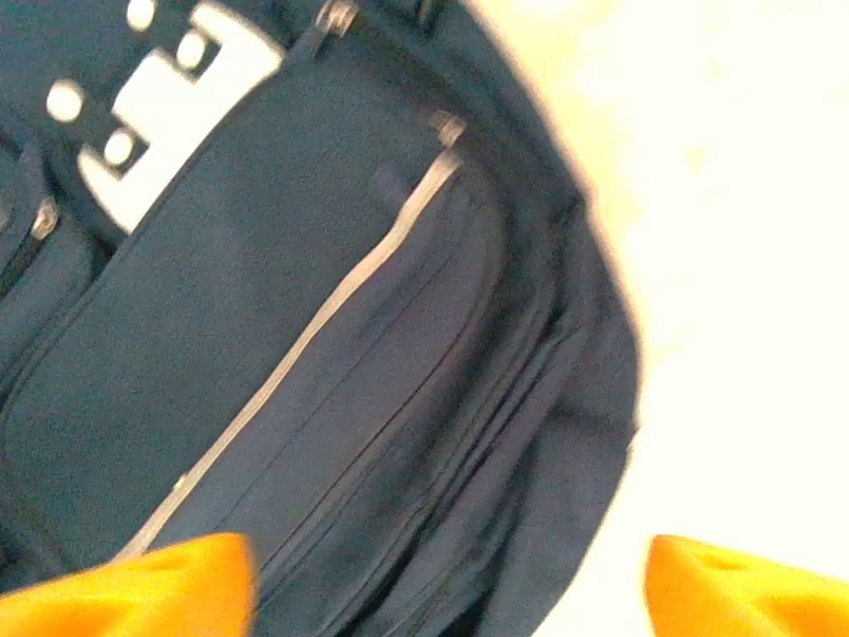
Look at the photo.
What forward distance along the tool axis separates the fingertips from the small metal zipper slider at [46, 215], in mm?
approx. 202 millimeters
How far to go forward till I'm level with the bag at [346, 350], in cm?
approx. 12.7 centimeters
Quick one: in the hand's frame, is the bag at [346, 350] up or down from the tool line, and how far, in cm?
2.2 centimeters down
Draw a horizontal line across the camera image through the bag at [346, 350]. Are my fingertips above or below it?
below
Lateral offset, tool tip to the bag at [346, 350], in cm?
3.7 centimeters to the left
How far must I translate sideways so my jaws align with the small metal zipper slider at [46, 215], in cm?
19.1 centimeters to the left
